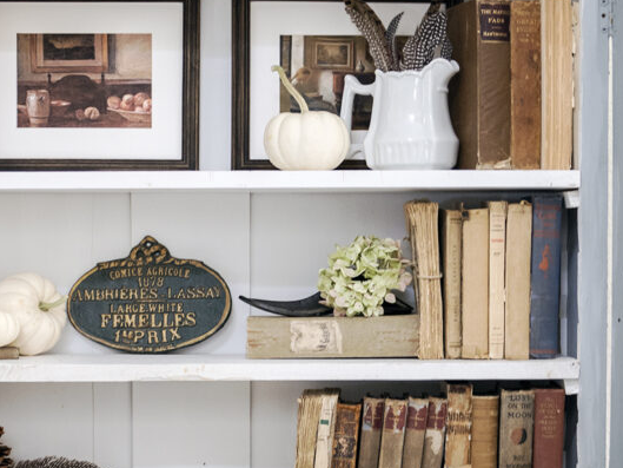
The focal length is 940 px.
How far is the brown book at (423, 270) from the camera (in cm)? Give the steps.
Opposite edges: (421, 201), (429, 359)
True span ≈ 28.1 cm
Apparent span = √((429 − 421)² + (359 − 201)²) = 158 px
Distance from the camera = focal length × true span / apparent span = 940 × 28.1 / 158 = 167.2 cm
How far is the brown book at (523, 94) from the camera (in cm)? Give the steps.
Opposite edges: (525, 0), (525, 169)
True span ≈ 29.1 cm
Apparent span = 169 − 0 = 169 px
Distance from the camera = focal length × true span / apparent span = 940 × 29.1 / 169 = 161.9 cm
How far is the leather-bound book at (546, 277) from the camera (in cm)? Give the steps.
Opposite edges: (547, 195), (544, 358)
True span ≈ 28.5 cm
Apparent span = √((547 − 544)² + (358 − 195)²) = 163 px
Distance from the camera = focal length × true span / apparent span = 940 × 28.5 / 163 = 164.4 cm
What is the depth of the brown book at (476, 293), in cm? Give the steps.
Opposite edges: (475, 209), (474, 359)
True span ≈ 26.4 cm
Apparent span = √((475 − 474)² + (359 − 209)²) = 150 px
Distance from the camera = focal length × true span / apparent span = 940 × 26.4 / 150 = 165.4 cm
